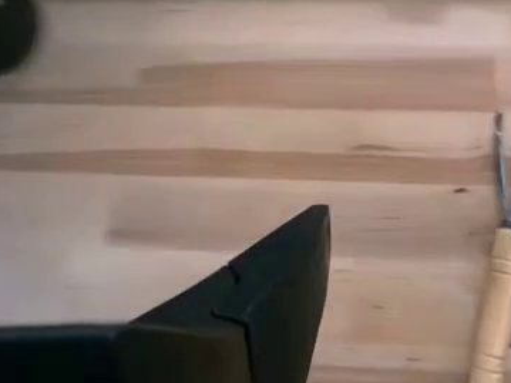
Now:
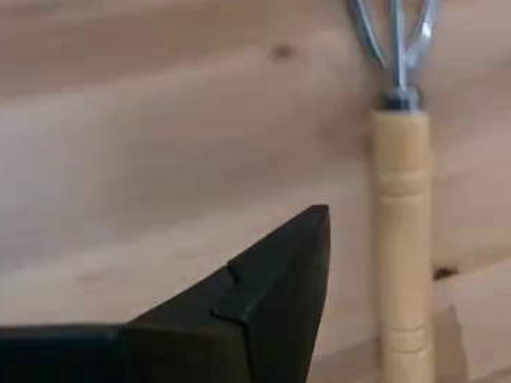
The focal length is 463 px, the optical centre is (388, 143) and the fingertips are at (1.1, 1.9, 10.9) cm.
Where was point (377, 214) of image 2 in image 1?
[486, 284]
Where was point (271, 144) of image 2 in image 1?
[441, 232]
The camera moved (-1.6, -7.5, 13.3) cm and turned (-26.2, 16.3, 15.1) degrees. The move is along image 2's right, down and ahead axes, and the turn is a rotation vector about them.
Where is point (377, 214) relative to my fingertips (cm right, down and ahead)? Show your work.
In image 1: (486, 284)
Lens distortion: small
Corrected for the turn = (486, 284) rotated by (26.2, -16.3, -15.1) degrees = (355, 56)
Shift in y = 56 − 214 = -158 px
Pixels from centre = 56 − 143 = -87 px
Depth = (focal length × move down − pixels from centre × move ahead) ÷ shift = (463 × (-7.5) − (-87) × 13.3) ÷ (-158) = (-3472.5 − (-1157.1)) ÷ (-158) = -2315.4 ÷ (-158) = 14.7 cm
Right of the camera = (x − centre x) × depth ÷ focal length = (377 − 388) × 14.7 ÷ 463 = -0.3 cm
Down from the camera = (y − centre y) × depth ÷ focal length = (214 − 143) × 14.7 ÷ 463 = 2.3 cm
From the fingertips = (right, down, depth) − fingertips = (-0.3, 2.3, 14.7) − (1.1, 1.9, 10.9) = (-1.4, 0.4, 3.8) cm
Is that point where the fingertips would close? no
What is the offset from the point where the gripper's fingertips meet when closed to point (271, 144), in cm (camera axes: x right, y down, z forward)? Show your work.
In image 1: (441, 232)
Lens distortion: small
Corrected for the turn = (441, 232) rotated by (26.2, -16.3, -15.1) degrees = (300, 18)
Shift in y = 18 − 144 = -126 px
Pixels from centre = 18 − 143 = -125 px
Depth = (focal length × move down − pixels from centre × move ahead) ÷ shift = (463 × (-7.5) − (-125) × 13.3) ÷ (-126) = (-3472.5 − (-1662.5)) ÷ (-126) = -1810 ÷ (-126) = 14.4 cm
Right of the camera = (x − centre x) × depth ÷ focal length = (271 − 388) × 14.4 ÷ 463 = -3.6 cm
Down from the camera = (y − centre y) × depth ÷ focal length = (144 − 143) × 14.4 ÷ 463 = 0.0 cm
From the fingertips = (right, down, depth) − fingertips = (-3.6, 0.0, 14.4) − (1.1, 1.9, 10.9) = (-4.7, -1.9, 3.5) cm
Is that point where the fingertips would close? no
